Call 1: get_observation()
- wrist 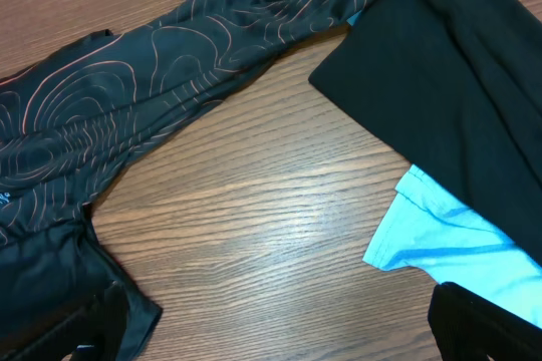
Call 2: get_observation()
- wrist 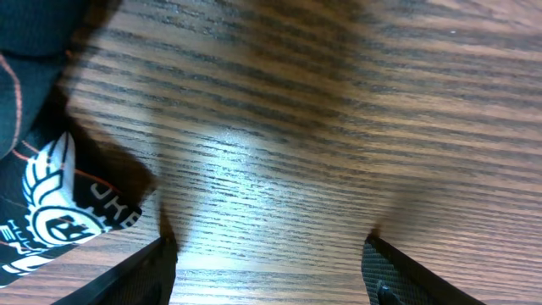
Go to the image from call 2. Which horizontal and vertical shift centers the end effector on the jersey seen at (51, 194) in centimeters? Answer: 5.2 centimeters to the left, 3.4 centimeters up
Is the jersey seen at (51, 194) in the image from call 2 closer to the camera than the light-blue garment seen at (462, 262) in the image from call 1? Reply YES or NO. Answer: YES
